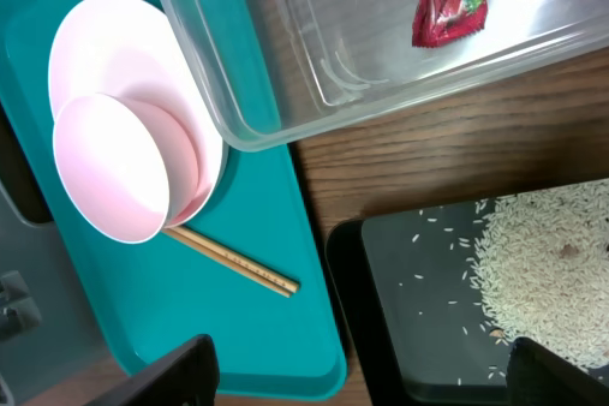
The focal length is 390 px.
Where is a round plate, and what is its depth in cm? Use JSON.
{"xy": [117, 58], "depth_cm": 32.0}
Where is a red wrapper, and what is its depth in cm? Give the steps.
Location: (448, 18)
Opposite edges: (413, 24), (483, 24)
Apparent size = 483 - 413 = 70 px
True size ≈ 3.9 cm
Depth = focal length × true size / apparent size = 390 × 3.9 / 70 = 21.7 cm
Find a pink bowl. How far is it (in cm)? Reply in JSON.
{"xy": [125, 155], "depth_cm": 35.0}
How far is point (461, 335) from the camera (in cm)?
29.0
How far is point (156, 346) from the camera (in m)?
0.44
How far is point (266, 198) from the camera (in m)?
0.32
